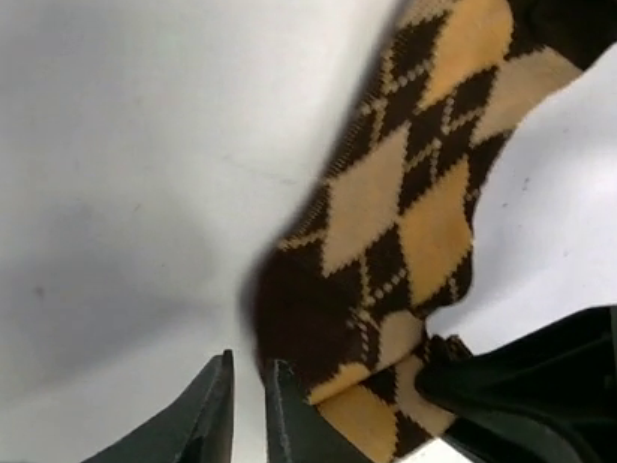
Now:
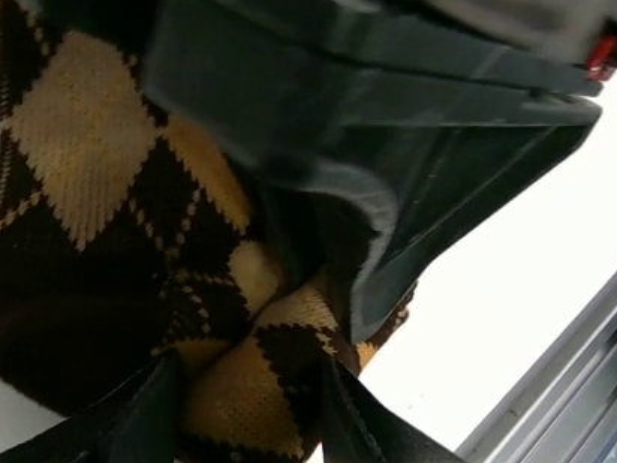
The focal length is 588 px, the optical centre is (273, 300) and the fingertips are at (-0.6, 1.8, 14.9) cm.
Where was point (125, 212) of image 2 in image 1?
[357, 262]
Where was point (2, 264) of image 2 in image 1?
[283, 267]
